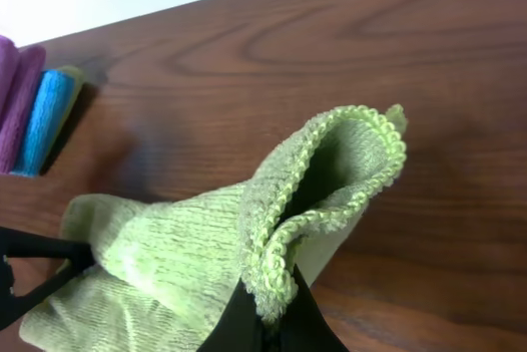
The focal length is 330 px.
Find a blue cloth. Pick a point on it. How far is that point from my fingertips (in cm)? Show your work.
Where the fingertips would meet: pixel (264, 289), depth ≈ 9.5 cm
Blue cloth: pixel (55, 89), depth ≈ 34.5 cm
Ahead = object depth − fingertip depth = 34.5 − 9.5 = 25.0 cm
Right of the fingertips ≈ -22.5 cm
Down from the fingertips ≈ -12.1 cm
Total distance = √(ahead² + right² + down²) = √(25.0² + (-22.5)² + (-12.1)²) = 35.7 cm
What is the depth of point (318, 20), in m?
0.309
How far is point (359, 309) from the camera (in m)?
0.183
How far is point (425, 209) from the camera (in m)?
0.196
